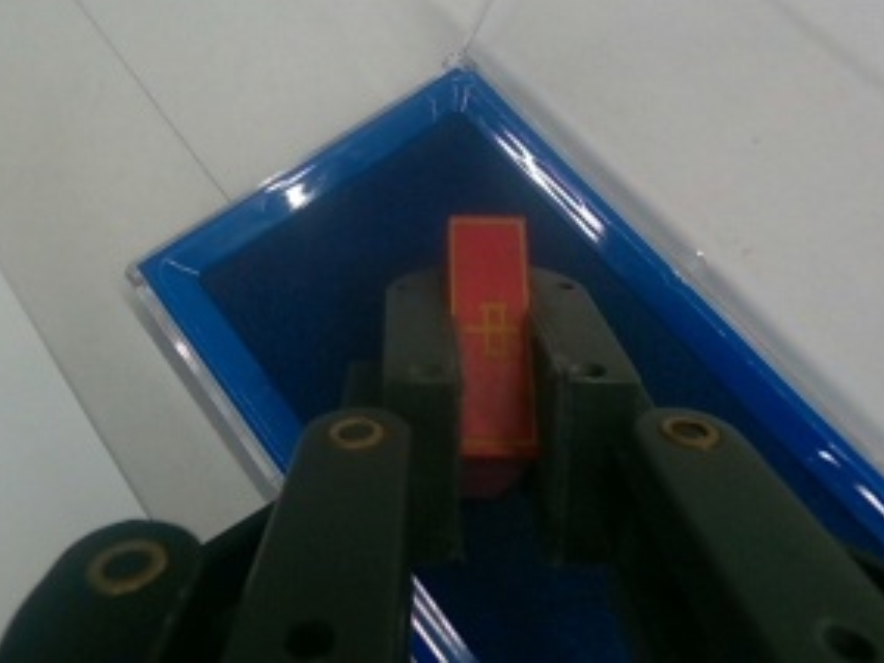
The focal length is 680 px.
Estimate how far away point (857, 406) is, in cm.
14.2
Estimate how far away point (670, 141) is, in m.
0.166
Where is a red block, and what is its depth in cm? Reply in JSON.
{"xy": [487, 238], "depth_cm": 9.6}
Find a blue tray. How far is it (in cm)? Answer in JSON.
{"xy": [263, 287], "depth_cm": 12.9}
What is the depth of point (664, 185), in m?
0.161
